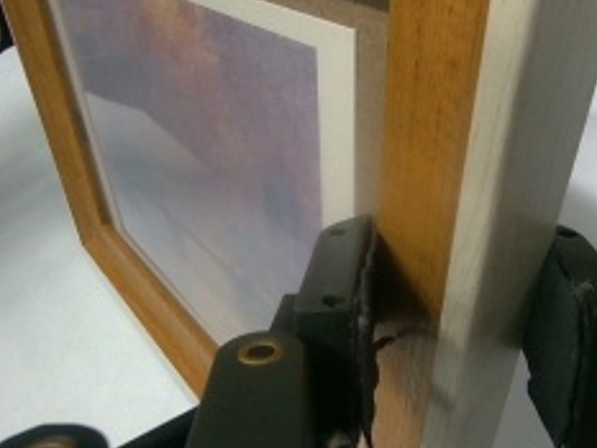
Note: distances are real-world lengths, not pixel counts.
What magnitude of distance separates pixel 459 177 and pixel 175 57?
0.125m

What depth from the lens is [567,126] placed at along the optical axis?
0.230ft

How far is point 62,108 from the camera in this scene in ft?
0.872

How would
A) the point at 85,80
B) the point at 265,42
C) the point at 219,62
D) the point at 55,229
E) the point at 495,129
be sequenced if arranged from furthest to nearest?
the point at 55,229 > the point at 85,80 > the point at 219,62 > the point at 265,42 > the point at 495,129

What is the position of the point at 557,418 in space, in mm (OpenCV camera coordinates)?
(37, 28, 74)

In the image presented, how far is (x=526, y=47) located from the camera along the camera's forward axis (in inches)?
2.31

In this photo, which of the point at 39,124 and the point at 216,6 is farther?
the point at 39,124

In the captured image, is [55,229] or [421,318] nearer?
[421,318]

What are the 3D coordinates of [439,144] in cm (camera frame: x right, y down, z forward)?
(1.9, -1.1, 7.3)

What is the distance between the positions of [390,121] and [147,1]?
0.404ft

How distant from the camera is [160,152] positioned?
21.0 cm

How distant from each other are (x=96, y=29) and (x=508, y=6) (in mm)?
189

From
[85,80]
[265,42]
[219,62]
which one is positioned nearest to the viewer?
[265,42]

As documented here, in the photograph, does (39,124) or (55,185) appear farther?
(39,124)

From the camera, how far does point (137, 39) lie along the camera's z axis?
0.191m

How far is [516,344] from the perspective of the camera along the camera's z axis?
0.088 m

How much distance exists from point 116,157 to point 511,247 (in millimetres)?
208

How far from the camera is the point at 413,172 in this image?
7.9 cm

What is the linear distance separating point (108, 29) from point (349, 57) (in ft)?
0.462

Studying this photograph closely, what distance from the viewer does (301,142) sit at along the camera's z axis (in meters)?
0.121

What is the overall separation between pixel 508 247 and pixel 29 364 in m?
0.278

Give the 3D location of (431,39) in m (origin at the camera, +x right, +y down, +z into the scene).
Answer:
(0.017, -0.024, 0.070)

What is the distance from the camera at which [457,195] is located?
73 mm
